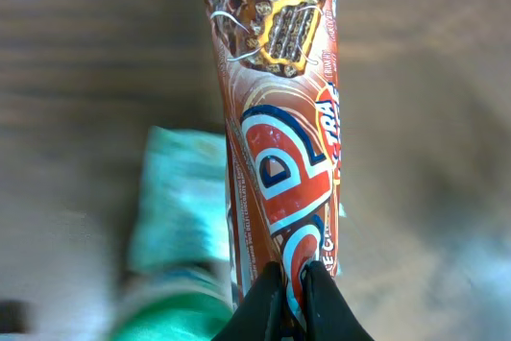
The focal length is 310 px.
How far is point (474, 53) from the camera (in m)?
0.304
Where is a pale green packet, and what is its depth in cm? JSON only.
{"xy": [181, 235], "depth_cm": 18.5}
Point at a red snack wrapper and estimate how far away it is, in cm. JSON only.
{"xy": [274, 33], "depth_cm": 8.8}
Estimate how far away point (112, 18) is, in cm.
18.5
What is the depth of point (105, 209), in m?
0.179
